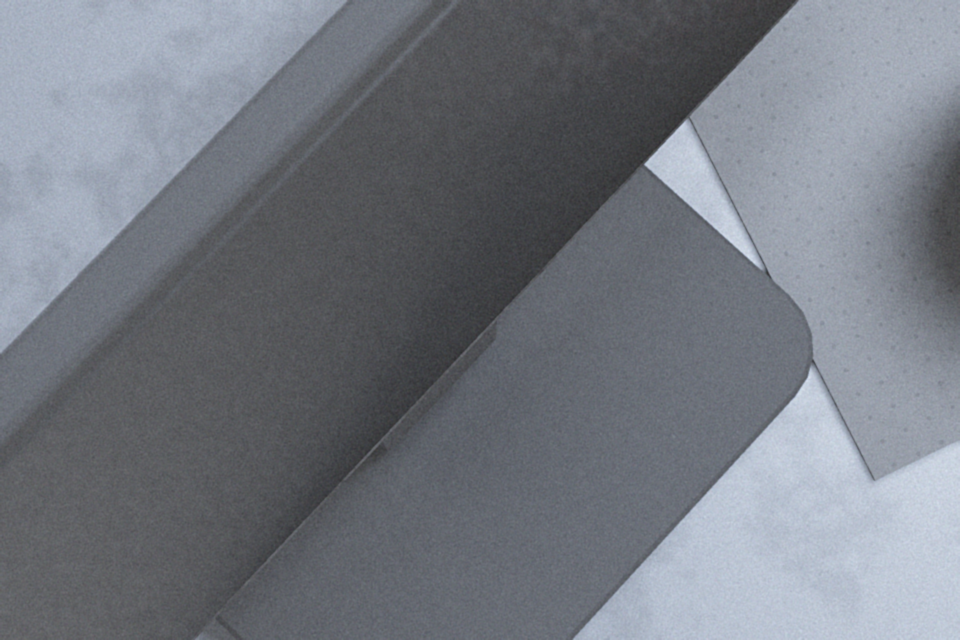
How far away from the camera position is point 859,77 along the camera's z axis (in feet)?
2.408

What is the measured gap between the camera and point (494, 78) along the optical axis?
31.9 centimetres

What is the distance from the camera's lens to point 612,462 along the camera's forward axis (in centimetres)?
70.2

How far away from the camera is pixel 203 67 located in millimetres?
737

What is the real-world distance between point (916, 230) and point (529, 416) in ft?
0.511

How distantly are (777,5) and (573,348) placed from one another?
19.0cm

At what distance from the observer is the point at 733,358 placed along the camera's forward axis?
70.8 cm

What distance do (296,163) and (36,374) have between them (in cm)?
4.3

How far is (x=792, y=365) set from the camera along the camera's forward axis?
70.7 cm

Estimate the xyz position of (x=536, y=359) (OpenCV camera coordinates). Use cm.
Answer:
(2.0, 1.4, 70.8)

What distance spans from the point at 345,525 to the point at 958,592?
21.6cm

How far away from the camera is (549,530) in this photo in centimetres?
69.8

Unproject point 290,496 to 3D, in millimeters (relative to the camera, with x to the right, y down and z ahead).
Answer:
(-47, 43, 495)

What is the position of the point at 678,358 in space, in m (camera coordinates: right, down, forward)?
(0.070, 0.014, 0.708)

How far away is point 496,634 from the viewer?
0.693 meters

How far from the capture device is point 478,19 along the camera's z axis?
0.280m

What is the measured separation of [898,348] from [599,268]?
0.111 meters

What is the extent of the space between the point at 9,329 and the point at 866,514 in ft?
1.024
